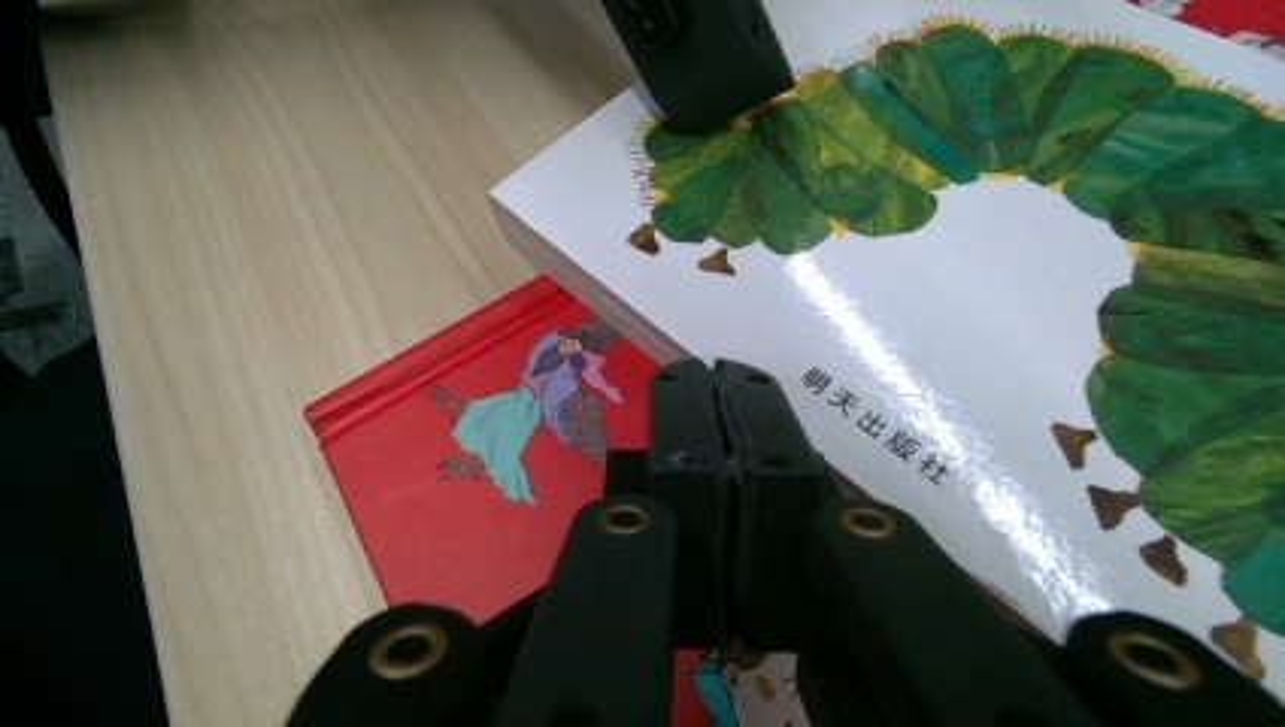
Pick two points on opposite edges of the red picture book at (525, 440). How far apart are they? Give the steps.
Real size ≈ 5.9 cm
Endpoints: (359, 532), (654, 369)
Size in pixels = √((654 − 359)² + (532 − 369)²) = 337 px
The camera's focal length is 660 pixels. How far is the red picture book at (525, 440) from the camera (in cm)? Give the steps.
Distance = focal length × real size / size in pixels = 660 × 5.9 / 337 = 11.6 cm
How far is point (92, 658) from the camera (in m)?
0.189
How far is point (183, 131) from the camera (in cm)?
18.4
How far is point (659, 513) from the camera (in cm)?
6.3
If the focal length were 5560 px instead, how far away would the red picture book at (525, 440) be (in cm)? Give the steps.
Distance = focal length × real size / size in pixels = 5560 × 5.9 / 337 = 97.3 cm
